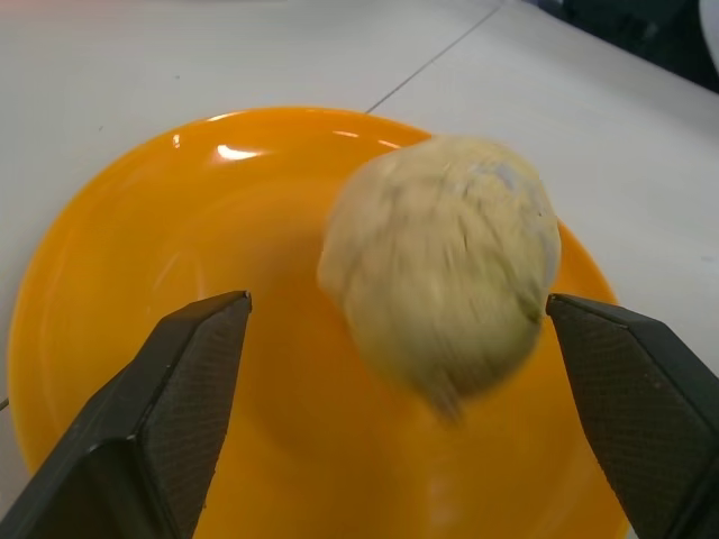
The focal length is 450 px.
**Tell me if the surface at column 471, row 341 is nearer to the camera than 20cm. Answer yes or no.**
yes

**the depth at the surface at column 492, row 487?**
12.5cm

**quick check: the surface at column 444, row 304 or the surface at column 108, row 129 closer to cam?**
the surface at column 444, row 304

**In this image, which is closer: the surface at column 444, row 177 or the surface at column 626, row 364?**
the surface at column 626, row 364

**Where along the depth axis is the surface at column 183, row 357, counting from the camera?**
6.8cm

